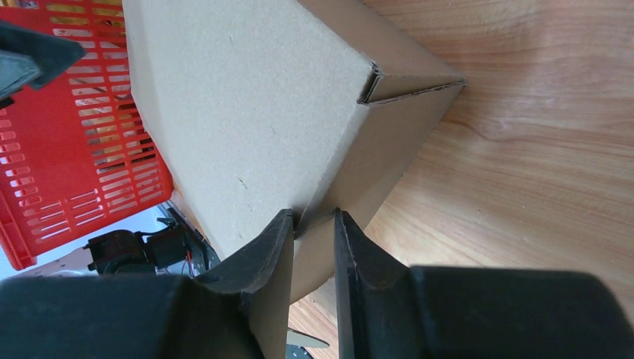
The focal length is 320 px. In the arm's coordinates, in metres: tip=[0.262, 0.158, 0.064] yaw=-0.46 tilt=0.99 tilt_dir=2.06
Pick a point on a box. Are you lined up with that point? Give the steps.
Box: pixel (294, 99)
Where the gripper would land, going straight down: (380, 186)
Error right in the picture ≈ 0.009 m, ignoring height (the point only appears left of the landing spot because of the viewpoint)
Error up in the picture ≈ 0.055 m
Picture right, in the arm's axes = (cos(yaw), sin(yaw)) = (cos(-0.46), sin(-0.46)) = (0.896, -0.444)
Picture up, in the arm's axes = (-sin(yaw), cos(yaw)) = (0.444, 0.896)
Move = error right × picture right + error up × picture up = 0.009 × (0.896, -0.444) + 0.055 × (0.444, 0.896) = (0.032, 0.045) m
Goal = tip + move = (0.262, 0.158) + (0.032, 0.045) = (0.294, 0.203) m
Length of the move = √(0.032² + 0.045²) = 0.055 m
Lined up (within 0.02 m)? 0.055 ≥ 0.02, so no
